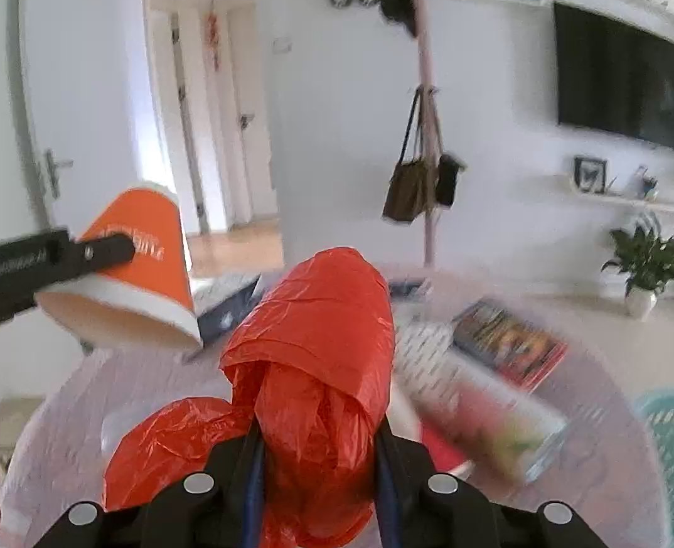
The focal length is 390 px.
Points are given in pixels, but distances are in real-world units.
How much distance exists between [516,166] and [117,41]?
2107 mm

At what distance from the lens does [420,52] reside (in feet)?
4.34

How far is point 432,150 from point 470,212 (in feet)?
1.46

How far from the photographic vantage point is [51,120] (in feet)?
3.75

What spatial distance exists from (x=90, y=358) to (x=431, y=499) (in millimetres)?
449

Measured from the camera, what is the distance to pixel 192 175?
10.359ft

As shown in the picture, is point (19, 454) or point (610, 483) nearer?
point (610, 483)

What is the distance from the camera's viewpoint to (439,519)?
0.211ft

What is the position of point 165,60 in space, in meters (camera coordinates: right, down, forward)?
(-1.366, -1.807, 2.624)

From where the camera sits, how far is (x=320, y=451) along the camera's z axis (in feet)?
0.29

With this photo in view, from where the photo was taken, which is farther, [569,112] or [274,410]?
[569,112]

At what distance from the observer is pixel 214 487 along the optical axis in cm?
6.9

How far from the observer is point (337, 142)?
5.637 feet

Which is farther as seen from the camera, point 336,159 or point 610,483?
point 336,159

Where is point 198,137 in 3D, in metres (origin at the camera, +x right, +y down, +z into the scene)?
(-1.161, -1.197, 3.029)

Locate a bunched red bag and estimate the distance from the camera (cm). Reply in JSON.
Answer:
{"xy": [323, 363], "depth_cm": 9.6}

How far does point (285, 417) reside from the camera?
0.303 ft

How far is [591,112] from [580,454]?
5.992ft

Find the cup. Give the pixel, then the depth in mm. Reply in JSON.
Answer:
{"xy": [135, 262], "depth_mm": 191}
